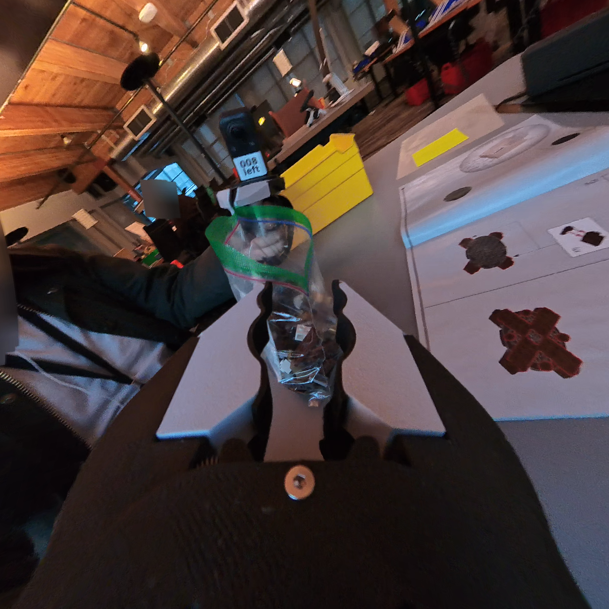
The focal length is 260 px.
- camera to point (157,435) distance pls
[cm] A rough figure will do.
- I'd estimate 6 cm.
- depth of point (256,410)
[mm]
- That's 71 mm.
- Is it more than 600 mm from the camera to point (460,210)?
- No
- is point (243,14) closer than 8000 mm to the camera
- Yes
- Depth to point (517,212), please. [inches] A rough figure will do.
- Around 9 in.
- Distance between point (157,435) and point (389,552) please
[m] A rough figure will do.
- About 0.05 m, straight-line.
